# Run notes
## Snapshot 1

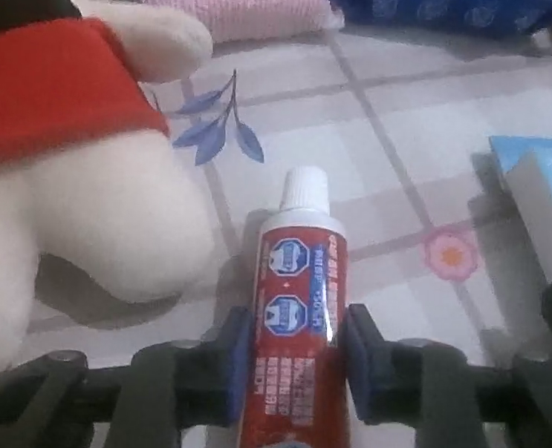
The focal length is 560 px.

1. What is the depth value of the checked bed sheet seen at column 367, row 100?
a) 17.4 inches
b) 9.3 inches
b
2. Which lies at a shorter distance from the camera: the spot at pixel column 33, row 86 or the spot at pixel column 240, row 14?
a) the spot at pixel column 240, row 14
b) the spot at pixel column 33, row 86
b
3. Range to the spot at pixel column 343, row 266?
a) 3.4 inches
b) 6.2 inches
b
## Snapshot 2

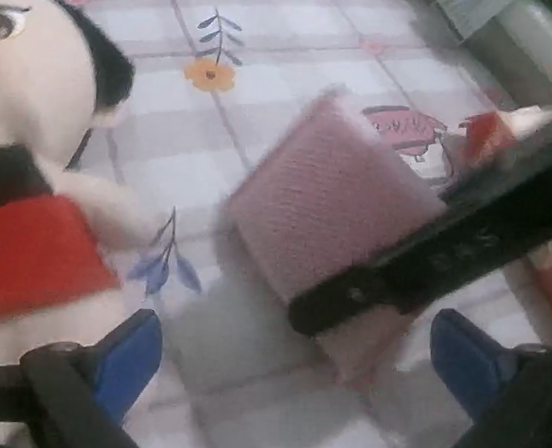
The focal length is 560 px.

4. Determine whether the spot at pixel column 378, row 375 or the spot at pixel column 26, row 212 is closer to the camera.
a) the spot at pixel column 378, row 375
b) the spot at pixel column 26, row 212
b
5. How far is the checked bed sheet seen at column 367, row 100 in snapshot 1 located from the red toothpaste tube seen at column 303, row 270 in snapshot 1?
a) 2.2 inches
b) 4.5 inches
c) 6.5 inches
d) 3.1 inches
b
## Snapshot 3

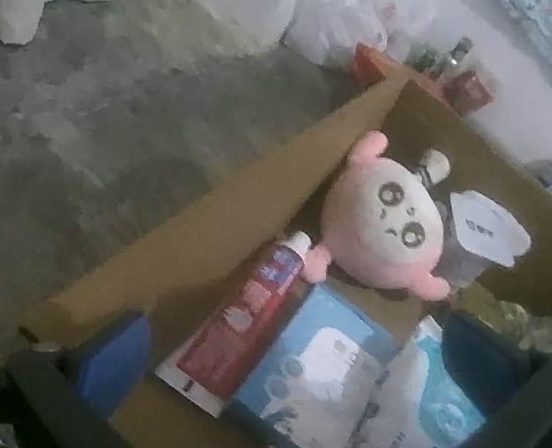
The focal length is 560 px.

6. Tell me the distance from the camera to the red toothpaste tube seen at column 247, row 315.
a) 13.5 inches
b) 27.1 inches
a
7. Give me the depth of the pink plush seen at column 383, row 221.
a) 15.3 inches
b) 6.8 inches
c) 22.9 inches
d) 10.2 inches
a
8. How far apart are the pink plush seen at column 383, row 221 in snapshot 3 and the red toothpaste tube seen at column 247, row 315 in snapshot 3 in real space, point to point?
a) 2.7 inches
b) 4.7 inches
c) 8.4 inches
b
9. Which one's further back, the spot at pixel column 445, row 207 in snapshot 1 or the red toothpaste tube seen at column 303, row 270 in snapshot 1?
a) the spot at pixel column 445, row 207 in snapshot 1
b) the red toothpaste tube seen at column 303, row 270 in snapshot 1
a
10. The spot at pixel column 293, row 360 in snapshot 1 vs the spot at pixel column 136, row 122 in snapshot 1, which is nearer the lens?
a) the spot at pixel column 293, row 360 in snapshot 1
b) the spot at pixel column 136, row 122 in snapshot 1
a
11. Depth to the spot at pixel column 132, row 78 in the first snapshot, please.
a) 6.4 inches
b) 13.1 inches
a
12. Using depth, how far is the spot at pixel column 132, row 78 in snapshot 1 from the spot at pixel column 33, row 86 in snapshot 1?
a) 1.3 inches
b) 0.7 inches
a
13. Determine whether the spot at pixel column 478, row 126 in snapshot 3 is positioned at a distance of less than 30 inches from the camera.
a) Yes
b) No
b
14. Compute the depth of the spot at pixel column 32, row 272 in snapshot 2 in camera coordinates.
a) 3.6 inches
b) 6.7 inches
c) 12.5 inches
b
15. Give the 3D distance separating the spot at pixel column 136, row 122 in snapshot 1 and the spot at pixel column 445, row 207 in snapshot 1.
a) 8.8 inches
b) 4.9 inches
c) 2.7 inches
b
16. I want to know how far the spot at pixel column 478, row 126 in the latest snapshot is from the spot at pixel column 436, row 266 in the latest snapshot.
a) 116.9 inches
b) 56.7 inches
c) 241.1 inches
b
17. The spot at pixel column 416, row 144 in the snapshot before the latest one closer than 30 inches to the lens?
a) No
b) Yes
b
